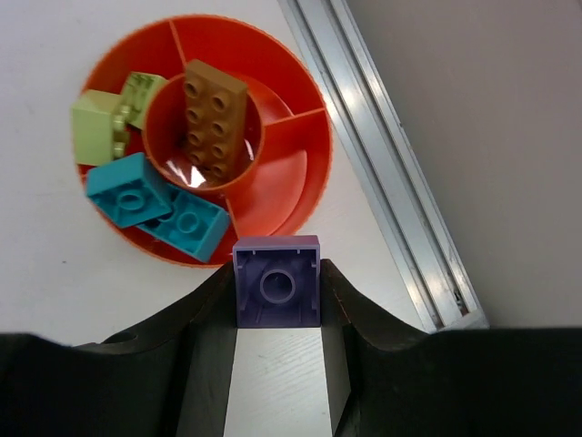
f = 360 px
Query: Say which is nearer to the lens: the purple brick near column 277, row 281 or the bowl near column 293, row 150. Answer in JSON.
Result: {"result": "purple brick"}
Query: camera-to-point column 194, row 66 minus camera-to-point column 141, row 342? In millimeters, please. A rough figure will do. Answer in JSON.
Result: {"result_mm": 104}
Query: How far does the camera sit from point column 101, row 98? In millimeters, please. A rough figure will do. Answer in JSON.
Result: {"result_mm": 195}
Query: Camera distance of point column 511, row 266? In millimeters, please. A rough figure will do. Answer in JSON.
Result: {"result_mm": 317}
Query: Which is closer: point column 172, row 213, point column 69, row 208? Answer in JSON.
Result: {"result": "point column 172, row 213"}
